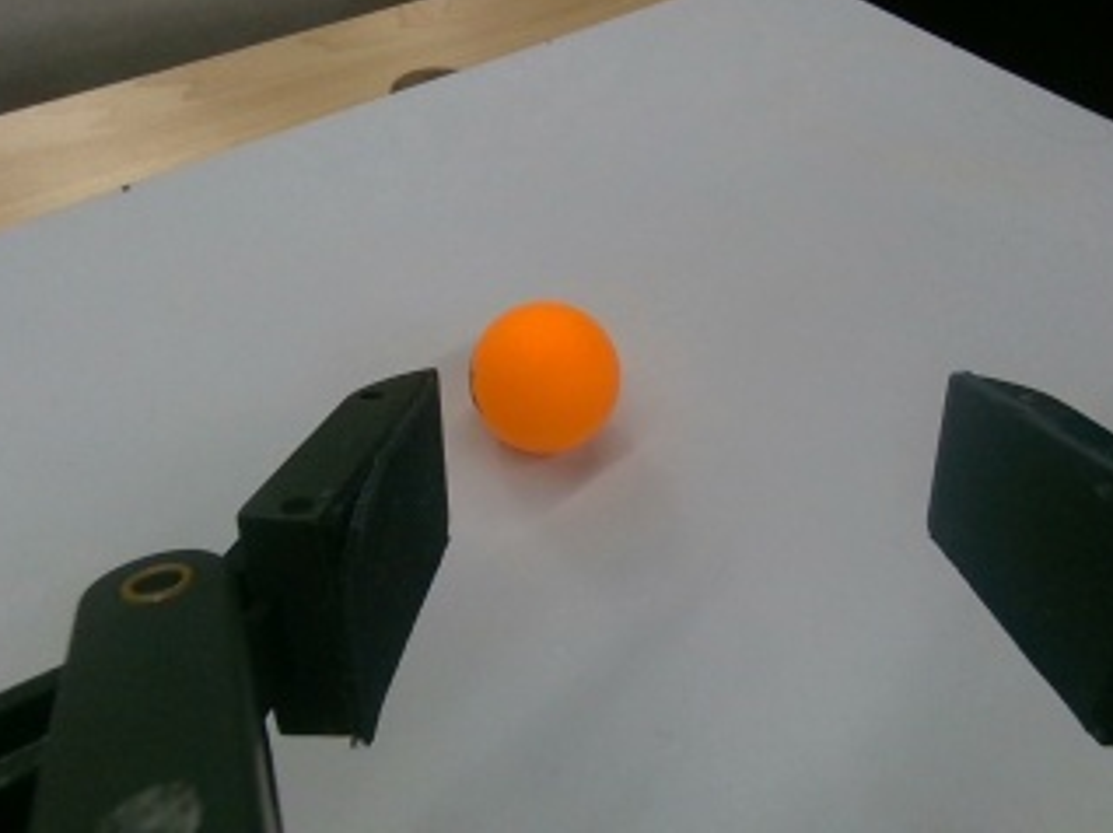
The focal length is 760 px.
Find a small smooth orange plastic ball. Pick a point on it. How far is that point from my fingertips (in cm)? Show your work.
Where the fingertips would meet: at (681, 456), depth ≈ 11.2 cm
Small smooth orange plastic ball: at (547, 376), depth ≈ 19.1 cm
Ahead = object depth − fingertip depth = 19.1 − 11.2 = 7.9 cm
Right of the fingertips ≈ -2.6 cm
Down from the fingertips ≈ -1.5 cm
Distance = √(ahead² + right² + down²) = √(7.9² + (-2.6)² + (-1.5)²) = 8.5 cm
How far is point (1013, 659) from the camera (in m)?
0.193
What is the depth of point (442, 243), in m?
0.264
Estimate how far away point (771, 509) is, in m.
0.212
